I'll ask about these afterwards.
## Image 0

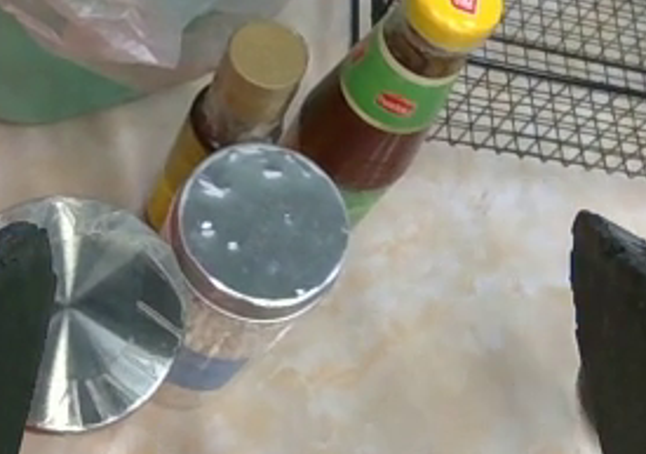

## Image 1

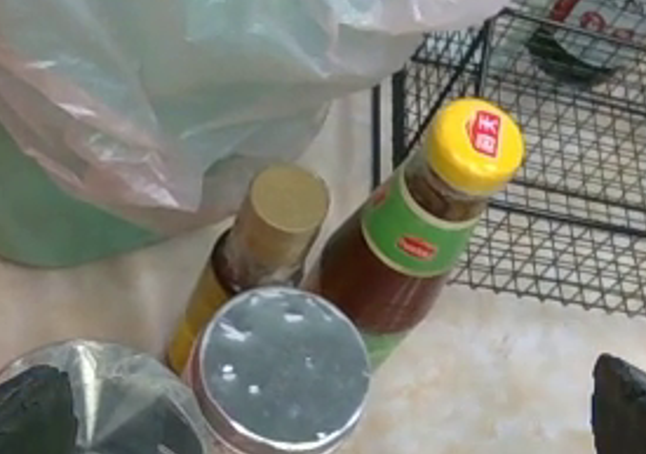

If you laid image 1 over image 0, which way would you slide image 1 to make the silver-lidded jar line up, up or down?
up
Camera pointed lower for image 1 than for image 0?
no
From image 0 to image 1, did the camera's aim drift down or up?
up
